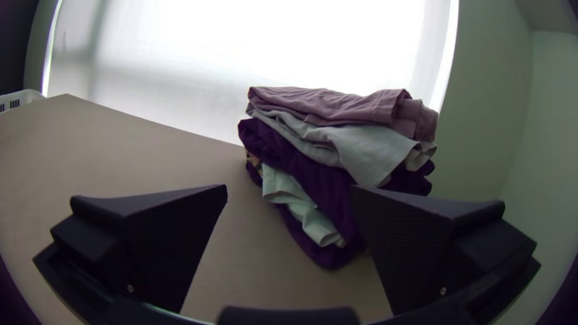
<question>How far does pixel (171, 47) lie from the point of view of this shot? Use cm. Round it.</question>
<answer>About 53 cm.</answer>
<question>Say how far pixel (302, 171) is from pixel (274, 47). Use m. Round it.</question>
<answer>About 0.43 m.</answer>
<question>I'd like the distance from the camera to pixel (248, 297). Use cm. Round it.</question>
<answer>About 16 cm.</answer>
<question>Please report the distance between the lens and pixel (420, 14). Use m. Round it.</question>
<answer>About 0.54 m.</answer>
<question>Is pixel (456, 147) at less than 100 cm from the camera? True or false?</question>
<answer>True.</answer>
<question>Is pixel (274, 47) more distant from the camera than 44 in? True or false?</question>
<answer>False.</answer>
